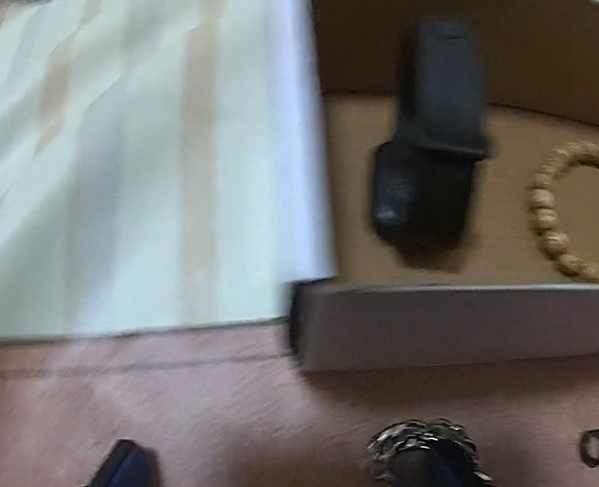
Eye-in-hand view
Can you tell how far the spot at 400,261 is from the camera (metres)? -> 0.139 m
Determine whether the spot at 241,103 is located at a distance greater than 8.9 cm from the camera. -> Yep
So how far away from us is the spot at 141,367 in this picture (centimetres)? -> 12.1 cm
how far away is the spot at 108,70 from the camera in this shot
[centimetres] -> 17.9 cm
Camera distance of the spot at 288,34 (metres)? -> 0.089 m
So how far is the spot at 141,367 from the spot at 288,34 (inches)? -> 4.0 in
